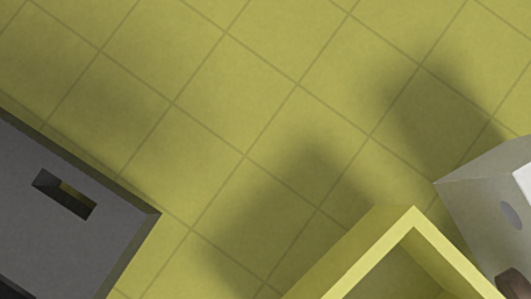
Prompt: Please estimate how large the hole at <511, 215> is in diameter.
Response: ~1.4 centimeters

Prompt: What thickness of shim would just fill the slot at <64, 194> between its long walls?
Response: ~1.0 centimeters

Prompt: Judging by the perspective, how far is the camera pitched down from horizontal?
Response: ~84 degrees

